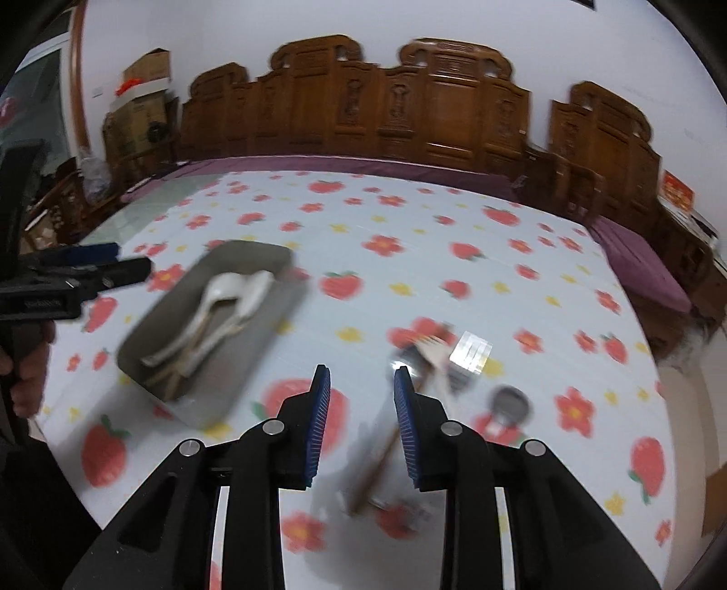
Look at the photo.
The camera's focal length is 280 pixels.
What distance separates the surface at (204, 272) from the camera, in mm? approx. 304 mm
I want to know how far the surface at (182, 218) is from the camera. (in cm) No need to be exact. approx. 51 cm
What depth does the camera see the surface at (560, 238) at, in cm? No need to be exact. approx. 46 cm
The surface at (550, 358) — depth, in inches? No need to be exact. approx. 10 in
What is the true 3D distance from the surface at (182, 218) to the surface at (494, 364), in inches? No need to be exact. approx. 25 in
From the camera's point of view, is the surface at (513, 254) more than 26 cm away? yes
